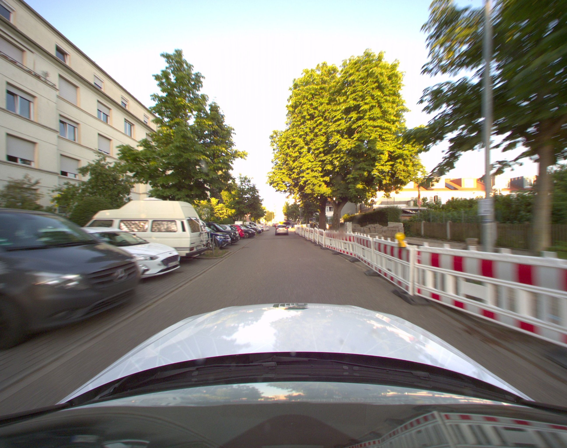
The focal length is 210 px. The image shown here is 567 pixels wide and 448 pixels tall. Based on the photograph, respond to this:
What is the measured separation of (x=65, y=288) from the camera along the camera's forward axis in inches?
111

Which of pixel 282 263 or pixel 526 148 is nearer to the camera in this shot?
pixel 526 148

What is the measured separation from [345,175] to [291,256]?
11923 mm

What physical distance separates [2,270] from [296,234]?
83.1 feet

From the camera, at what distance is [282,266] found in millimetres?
7391

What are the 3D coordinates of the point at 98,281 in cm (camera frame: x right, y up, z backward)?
(-291, -89, -327)

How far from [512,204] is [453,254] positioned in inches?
780

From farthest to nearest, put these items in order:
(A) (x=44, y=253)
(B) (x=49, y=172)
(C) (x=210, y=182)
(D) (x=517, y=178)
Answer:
(D) (x=517, y=178)
(B) (x=49, y=172)
(C) (x=210, y=182)
(A) (x=44, y=253)

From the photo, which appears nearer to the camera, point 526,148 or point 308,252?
point 526,148

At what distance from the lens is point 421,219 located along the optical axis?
15.4 m

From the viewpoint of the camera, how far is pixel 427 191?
3317cm

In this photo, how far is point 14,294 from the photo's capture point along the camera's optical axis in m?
2.64

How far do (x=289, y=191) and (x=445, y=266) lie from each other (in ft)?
74.0

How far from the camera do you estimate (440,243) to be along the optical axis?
477 inches

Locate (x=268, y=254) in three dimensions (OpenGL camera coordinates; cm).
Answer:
(-95, -154, -1042)

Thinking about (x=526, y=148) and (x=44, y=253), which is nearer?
(x=44, y=253)

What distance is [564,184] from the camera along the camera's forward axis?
11163mm

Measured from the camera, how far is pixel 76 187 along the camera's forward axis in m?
15.0

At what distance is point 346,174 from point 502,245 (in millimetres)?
11141

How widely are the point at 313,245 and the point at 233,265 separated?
7.93 m

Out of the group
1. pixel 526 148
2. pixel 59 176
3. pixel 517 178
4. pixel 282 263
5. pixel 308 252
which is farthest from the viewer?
pixel 517 178

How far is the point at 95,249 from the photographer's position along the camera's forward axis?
145 inches

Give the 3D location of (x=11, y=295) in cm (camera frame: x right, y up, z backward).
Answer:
(-361, -93, -277)
